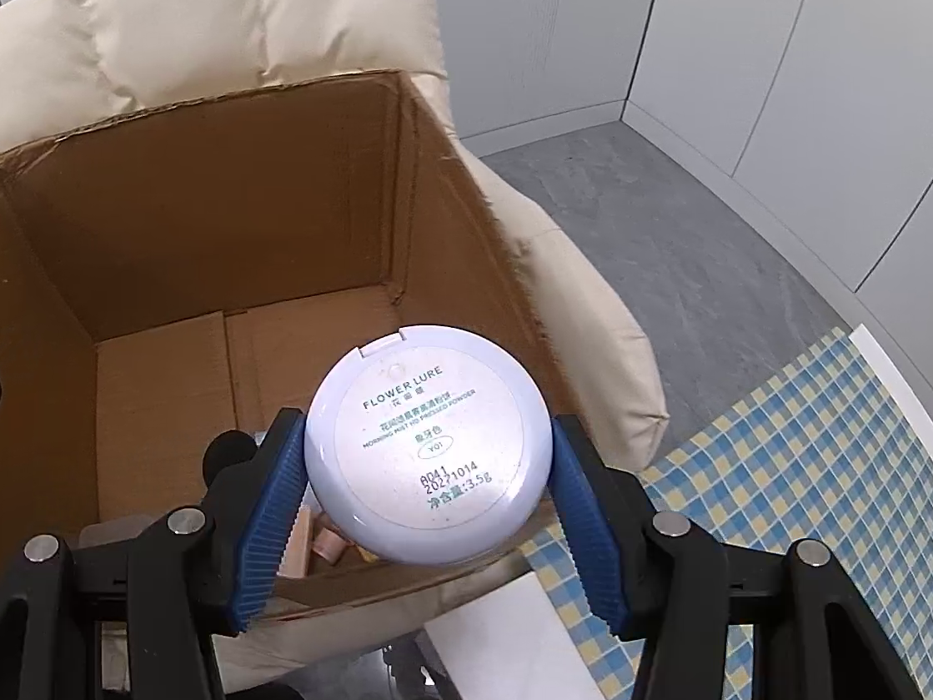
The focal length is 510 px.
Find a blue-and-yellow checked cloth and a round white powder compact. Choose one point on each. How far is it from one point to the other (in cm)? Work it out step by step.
Blue-and-yellow checked cloth: pixel (820, 455), depth ≈ 32.3 cm
Round white powder compact: pixel (430, 443), depth ≈ 10.5 cm
Difference in the image plane ≈ 35.6 cm
Depth difference = 32.3 - 10.5 = 21.8 cm
Straight-line distance = √(difference in the image plane² + depth difference²) = √(35.6² + 21.8²) = 41.7 cm
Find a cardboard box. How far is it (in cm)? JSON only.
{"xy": [162, 278], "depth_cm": 37.8}
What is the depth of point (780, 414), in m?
0.351
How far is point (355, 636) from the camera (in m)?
0.307
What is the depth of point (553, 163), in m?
1.326
